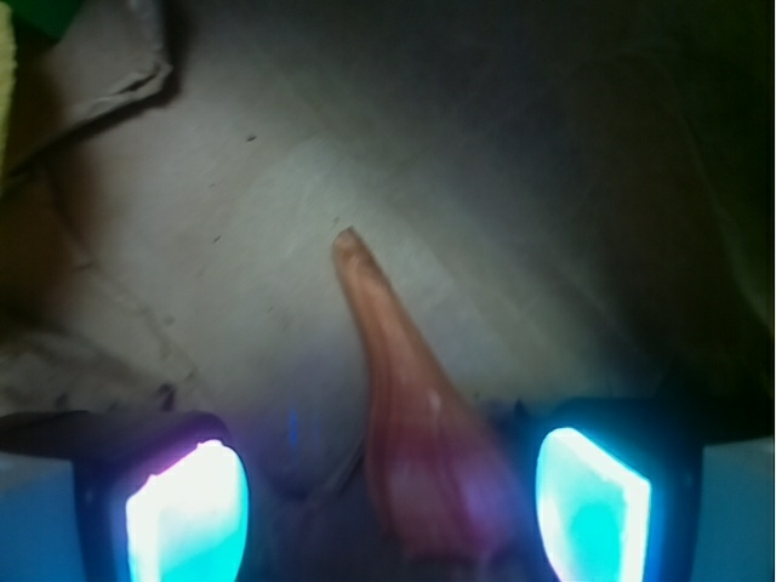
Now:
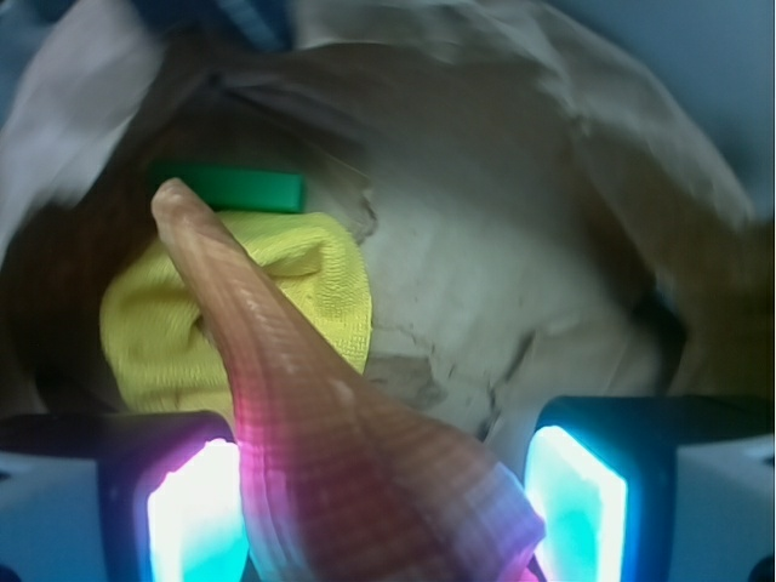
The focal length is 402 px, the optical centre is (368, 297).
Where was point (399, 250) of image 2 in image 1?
[203, 160]
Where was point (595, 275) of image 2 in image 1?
[584, 370]
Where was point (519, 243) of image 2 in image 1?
[453, 242]
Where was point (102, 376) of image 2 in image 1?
out of view
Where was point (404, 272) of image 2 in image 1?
[195, 206]
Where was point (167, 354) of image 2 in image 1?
out of view
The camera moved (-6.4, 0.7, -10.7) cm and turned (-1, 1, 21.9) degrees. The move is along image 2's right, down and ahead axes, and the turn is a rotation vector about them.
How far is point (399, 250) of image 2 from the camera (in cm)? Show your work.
Same point in image 1: (203, 160)
Lens distortion: small
Corrected for the turn = (203, 160) rotated by (1, -1, -21.9) degrees = (153, 225)
Disparity in x = 153 - 399 = -246 px
Pixels from centre = 153 - 368 = -215 px
Depth = (focal length × move right - pixels from centre × move ahead) / disparity = (402 × (-6.4) - (-215) × (-10.7)) / (-246) = (-2572.8 - 2300.5) / (-246) = -4873.3 / (-246) = 19.8 cm
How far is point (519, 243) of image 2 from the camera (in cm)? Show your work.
Same point in image 1: (453, 242)
Lens distortion: small
Corrected for the turn = (453, 242) rotated by (1, -1, -21.9) degrees = (418, 209)
Disparity in x = 418 - 519 = -101 px
Pixels from centre = 418 - 368 = 50 px
Depth = (focal length × move right - pixels from centre × move ahead) / disparity = (402 × (-6.4) - 50 × (-10.7)) / (-101) = (-2572.8 - (-535)) / (-101) = -2037.8 / (-101) = 20.2 cm
